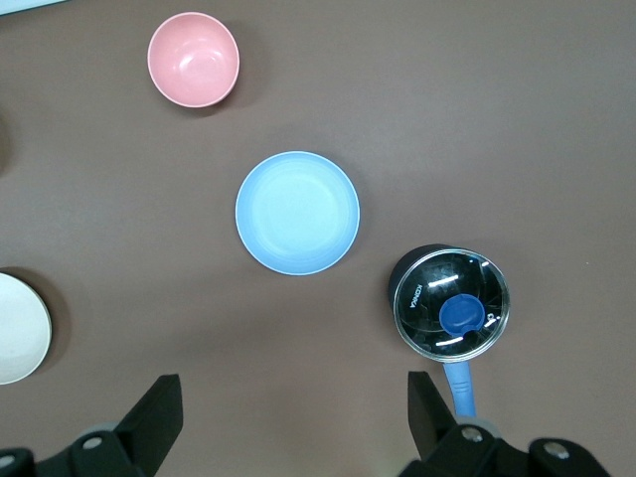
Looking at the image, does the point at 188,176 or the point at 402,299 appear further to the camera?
the point at 188,176

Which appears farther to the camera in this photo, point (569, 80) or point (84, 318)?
point (84, 318)

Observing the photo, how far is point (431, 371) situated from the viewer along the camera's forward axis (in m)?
0.668

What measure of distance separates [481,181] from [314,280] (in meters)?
0.321

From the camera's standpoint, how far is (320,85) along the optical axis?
0.617 metres

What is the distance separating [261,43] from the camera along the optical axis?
0.611 meters

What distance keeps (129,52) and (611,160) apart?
802 millimetres

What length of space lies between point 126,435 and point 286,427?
0.634m

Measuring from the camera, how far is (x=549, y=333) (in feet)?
2.149

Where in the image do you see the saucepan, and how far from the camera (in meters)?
[449,306], 0.530 meters

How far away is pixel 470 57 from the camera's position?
606 millimetres

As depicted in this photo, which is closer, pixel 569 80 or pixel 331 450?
pixel 569 80

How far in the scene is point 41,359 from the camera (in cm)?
63.2

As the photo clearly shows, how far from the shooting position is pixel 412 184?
63.2 centimetres

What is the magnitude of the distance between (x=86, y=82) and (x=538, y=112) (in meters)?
0.735

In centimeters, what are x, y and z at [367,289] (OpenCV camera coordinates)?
(7.9, 8.4, 65.4)

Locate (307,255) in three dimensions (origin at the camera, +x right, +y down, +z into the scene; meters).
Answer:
(-0.022, 0.026, 0.641)

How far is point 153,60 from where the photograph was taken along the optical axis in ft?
1.913
